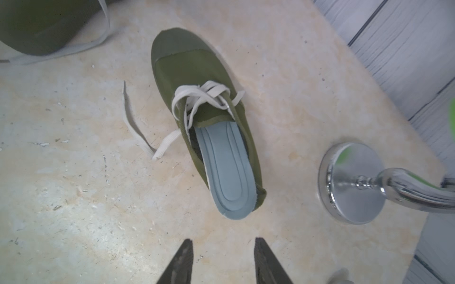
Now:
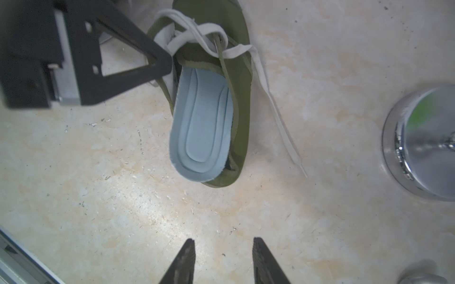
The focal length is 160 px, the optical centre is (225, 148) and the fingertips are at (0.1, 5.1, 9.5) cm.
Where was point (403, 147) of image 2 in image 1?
[331, 183]
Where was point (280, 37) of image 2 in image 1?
[250, 85]
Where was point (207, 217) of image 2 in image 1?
[175, 247]
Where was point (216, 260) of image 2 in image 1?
out of view
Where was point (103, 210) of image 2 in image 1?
[46, 247]
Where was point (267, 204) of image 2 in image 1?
[232, 231]
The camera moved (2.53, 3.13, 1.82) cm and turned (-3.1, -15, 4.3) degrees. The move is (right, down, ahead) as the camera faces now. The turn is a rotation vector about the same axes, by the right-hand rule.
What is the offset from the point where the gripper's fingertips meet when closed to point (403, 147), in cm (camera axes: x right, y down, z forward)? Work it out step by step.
Match in image 1: (331, 183)
Lens distortion: small, but non-square pixels can throw off triangulation
Estimated depth ~ 21.2 cm
Right of the camera = (x - centre x) * depth / focal length = (403 - 225) * 21.2 / 160 = 23.6 cm
Down from the camera = (y - centre y) * depth / focal length = (147 - 148) * 21.2 / 160 = -0.1 cm
Offset = (right, down, depth) - fingertips = (23.6, -0.1, 21.2) - (0.1, 5.1, 9.5) = (23.5, -5.2, 11.7) cm
Is that point where the fingertips would close? no
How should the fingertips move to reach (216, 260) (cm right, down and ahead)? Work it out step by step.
Match in image 1: out of view, so can't triangulate
Estimated depth ~ 22.6 cm
Right of the camera ~ -1.3 cm
Down from the camera ~ 14.7 cm
Offset = (right, down, depth) - fingertips = (-1.3, 14.7, 22.6) - (0.1, 5.1, 9.5) = (-1.4, 9.6, 13.1) cm
Is that point where the fingertips would close? no
